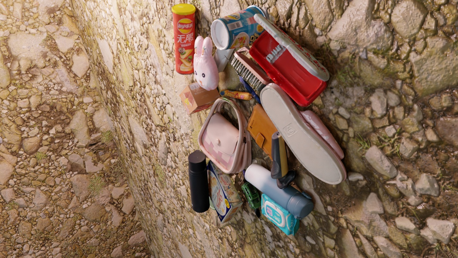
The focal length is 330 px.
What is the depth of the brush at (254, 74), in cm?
81.8
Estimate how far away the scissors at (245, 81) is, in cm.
87.0
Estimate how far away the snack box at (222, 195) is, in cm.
114.5
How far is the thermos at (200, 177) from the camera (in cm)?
116.3
